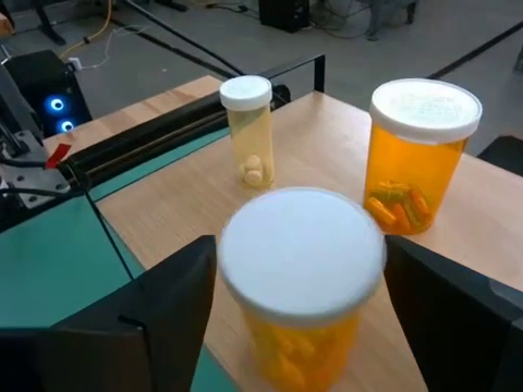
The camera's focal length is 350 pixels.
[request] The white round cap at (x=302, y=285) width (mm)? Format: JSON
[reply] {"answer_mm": 43}
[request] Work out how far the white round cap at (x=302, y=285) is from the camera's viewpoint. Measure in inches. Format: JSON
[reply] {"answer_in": 3.4}
